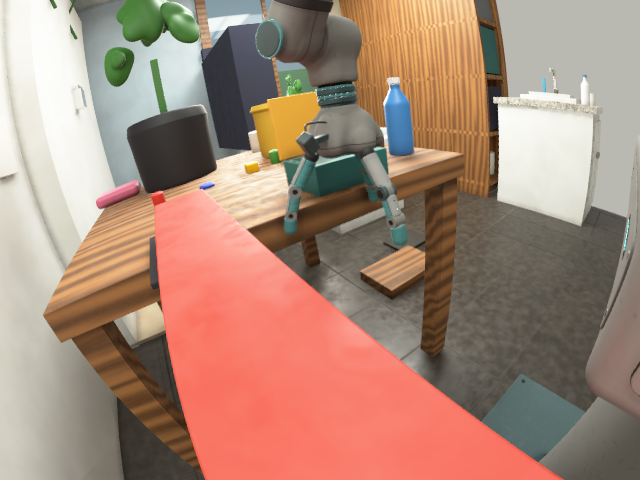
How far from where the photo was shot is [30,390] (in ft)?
1.484

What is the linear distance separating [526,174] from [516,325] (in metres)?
1.461

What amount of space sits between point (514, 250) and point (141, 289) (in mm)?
1874

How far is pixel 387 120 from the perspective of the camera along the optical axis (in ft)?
2.444

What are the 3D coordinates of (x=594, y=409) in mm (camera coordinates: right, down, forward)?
(341, 211, 207)

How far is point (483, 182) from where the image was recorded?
2303 mm

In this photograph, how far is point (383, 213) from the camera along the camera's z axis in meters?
2.303

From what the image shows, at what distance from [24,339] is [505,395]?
133.2cm

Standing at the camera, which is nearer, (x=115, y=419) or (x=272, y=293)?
(x=272, y=293)

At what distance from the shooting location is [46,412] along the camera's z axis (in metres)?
0.473

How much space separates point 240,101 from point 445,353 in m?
1.871

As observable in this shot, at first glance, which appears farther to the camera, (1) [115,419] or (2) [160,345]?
(2) [160,345]

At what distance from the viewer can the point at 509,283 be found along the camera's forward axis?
1.303 m

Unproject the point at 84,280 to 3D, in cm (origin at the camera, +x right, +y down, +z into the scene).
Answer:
(-41.2, 7.1, 39.8)

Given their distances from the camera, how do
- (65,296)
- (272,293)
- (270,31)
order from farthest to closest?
1. (65,296)
2. (270,31)
3. (272,293)

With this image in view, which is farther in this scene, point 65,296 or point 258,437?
point 65,296

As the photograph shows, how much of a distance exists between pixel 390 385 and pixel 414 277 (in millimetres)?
1405

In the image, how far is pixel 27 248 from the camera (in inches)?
28.11

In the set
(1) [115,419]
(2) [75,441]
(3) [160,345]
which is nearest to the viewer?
(2) [75,441]

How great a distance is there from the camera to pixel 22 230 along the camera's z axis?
702 millimetres

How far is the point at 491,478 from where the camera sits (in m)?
0.064

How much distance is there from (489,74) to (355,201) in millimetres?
2271

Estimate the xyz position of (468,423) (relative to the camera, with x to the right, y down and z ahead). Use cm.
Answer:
(5.7, 7.0, 8.7)
